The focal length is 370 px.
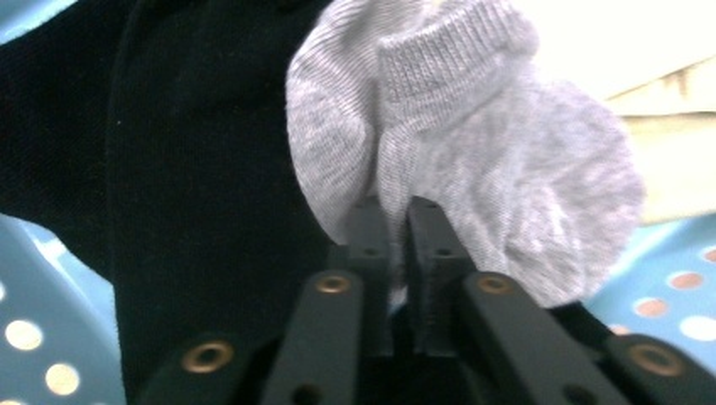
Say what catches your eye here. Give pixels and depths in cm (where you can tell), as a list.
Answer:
- black cloth (195, 186): 10.5 cm
- grey sock (473, 169)

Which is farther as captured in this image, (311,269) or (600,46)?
(600,46)

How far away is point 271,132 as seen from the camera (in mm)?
103

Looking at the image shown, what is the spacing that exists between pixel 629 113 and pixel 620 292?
0.063 meters

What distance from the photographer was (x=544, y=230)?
0.316ft

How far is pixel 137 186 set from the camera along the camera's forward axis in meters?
0.099

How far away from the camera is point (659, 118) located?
0.414 ft

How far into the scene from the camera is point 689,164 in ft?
0.398

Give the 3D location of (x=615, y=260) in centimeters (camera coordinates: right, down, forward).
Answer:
(6.9, 1.6, 9.8)

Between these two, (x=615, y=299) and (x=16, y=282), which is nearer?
(x=16, y=282)

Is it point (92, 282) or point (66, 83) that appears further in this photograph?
point (92, 282)

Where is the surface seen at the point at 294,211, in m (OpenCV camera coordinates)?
(-0.018, 0.003, 0.107)

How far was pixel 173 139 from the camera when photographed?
0.329ft

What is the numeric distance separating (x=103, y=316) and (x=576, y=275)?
5.47 inches

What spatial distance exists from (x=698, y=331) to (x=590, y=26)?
0.098 meters

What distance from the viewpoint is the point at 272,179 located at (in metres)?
0.111

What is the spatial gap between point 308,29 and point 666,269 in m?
0.141

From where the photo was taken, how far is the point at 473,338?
0.214 feet
